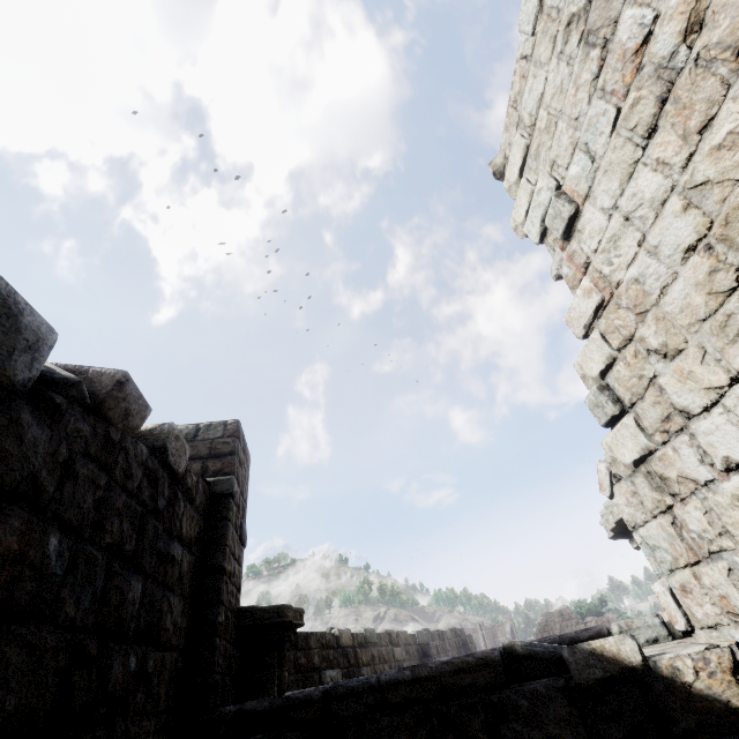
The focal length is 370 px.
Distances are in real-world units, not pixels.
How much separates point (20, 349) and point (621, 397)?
15.1 feet

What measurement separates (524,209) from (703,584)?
4.14m

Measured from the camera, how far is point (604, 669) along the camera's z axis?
2.90 meters

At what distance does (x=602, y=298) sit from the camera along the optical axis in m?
3.56

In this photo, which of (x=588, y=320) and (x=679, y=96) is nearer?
(x=679, y=96)

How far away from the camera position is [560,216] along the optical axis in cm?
387

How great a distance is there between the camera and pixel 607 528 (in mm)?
4883

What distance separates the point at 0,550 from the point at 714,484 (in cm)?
450

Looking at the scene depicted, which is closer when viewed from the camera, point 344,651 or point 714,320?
point 714,320

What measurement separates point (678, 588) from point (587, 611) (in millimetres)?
64128

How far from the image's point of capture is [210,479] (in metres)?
5.41

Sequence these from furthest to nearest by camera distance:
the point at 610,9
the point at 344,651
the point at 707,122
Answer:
the point at 344,651 > the point at 610,9 > the point at 707,122

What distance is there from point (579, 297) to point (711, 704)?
3376 millimetres

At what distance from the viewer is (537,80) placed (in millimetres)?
3996

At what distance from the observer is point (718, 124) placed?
231cm

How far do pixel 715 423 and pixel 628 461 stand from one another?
987mm

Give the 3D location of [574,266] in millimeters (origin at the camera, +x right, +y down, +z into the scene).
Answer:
(2175, -1097, 3922)

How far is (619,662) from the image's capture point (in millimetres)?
2887

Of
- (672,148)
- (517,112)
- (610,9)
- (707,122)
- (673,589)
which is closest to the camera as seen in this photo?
(707,122)

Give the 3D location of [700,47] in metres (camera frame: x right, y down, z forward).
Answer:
(2.10, -2.04, 2.34)

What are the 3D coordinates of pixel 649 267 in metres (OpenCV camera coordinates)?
(2.27, -0.83, 3.00)

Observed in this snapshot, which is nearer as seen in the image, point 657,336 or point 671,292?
point 671,292

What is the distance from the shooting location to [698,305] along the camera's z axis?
2648mm
